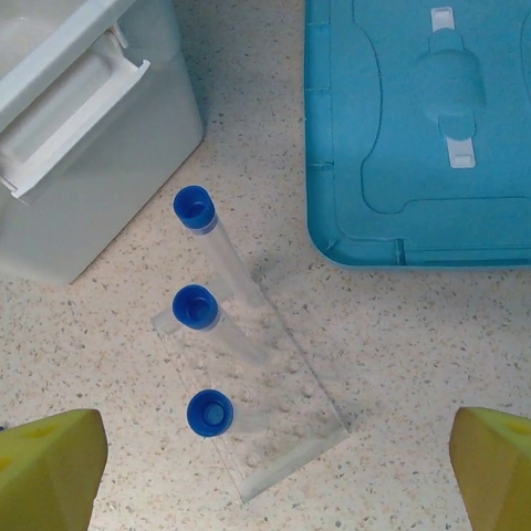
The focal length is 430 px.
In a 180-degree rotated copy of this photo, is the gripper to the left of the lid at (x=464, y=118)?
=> no
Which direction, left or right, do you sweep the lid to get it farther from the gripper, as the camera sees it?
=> right
